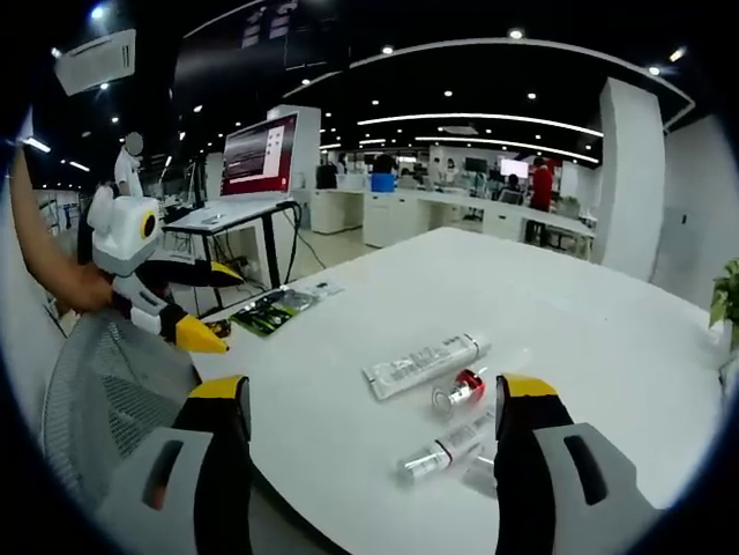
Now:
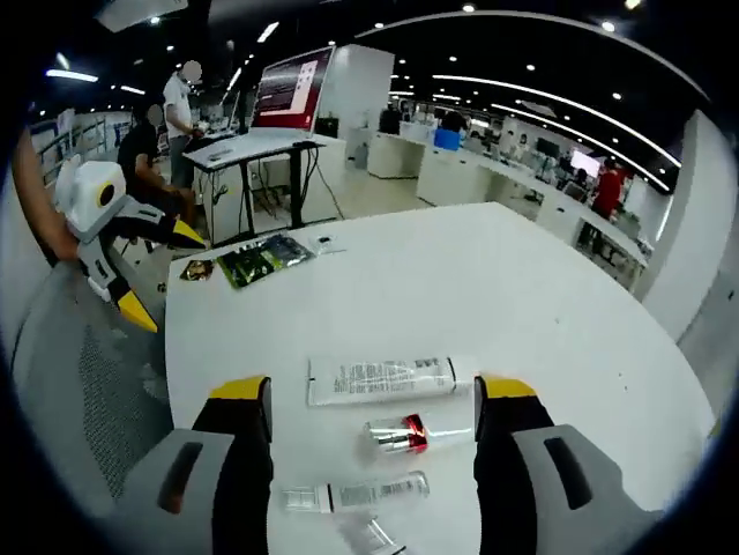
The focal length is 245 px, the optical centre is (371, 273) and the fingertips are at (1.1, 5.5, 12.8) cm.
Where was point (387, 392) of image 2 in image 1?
[434, 367]
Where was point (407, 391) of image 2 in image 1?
[448, 362]
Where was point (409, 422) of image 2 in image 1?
[464, 374]
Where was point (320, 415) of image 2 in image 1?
[392, 402]
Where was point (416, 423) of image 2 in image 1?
[469, 373]
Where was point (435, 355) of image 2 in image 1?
[456, 335]
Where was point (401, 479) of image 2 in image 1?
[482, 413]
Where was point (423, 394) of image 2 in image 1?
[460, 362]
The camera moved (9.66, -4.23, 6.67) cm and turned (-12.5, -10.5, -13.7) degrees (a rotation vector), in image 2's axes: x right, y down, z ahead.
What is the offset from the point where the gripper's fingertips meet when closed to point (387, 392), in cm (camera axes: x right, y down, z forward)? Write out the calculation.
Same point in image 1: (434, 367)
Lens distortion: small
Without the rotation = (434, 367) rotated by (12.5, 10.5, 13.7) degrees = (460, 331)
Parallax in x = 460 - 387 = 73 px
Pixels from centre = 460 - 371 = 89 px
Depth = (focal length * move right - pixels from centre * move ahead) / parallax = (245 * 9.66 - 89 * 6.67) / 73 = (2366.7 - 593.63) / 73 = 1773.07 / 73 = 24.3 cm
Right of the camera: about 1.7 cm
Down from the camera: about 12.9 cm
From the fingertips = (right, down, depth) - fingertips = (1.7, 12.9, 24.3) - (1.1, 5.5, 12.8) = (0.6, 7.4, 11.5) cm
Is that point where the fingertips would close? no
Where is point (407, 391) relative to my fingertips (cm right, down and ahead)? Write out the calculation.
Same point in image 1: (448, 362)
Lens distortion: small
Without the rotation = (448, 362) rotated by (12.5, 10.5, 13.7) degrees = (476, 330)
Parallax in x = 476 - 407 = 69 px
Pixels from centre = 476 - 371 = 105 px
Depth = (focal length * move right - pixels from centre * move ahead) / parallax = (245 * 9.66 - 105 * 6.67) / 69 = (2366.7 - 700.35) / 69 = 1666.35 / 69 = 24.1 cm
Right of the camera: about 3.9 cm
Down from the camera: about 12.7 cm
From the fingertips = (right, down, depth) - fingertips = (3.9, 12.7, 24.1) - (1.1, 5.5, 12.8) = (2.8, 7.2, 11.3) cm
Is that point where the fingertips would close? no
